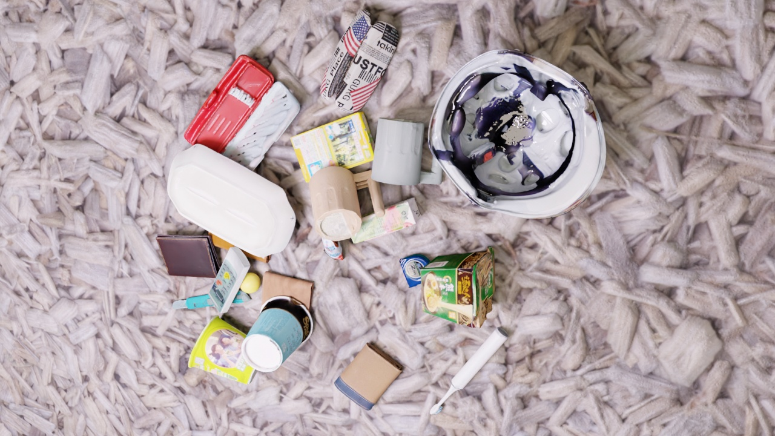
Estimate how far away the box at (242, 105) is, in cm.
100.5
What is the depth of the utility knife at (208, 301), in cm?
113.6
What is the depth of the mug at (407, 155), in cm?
93.5
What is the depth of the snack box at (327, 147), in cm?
98.5
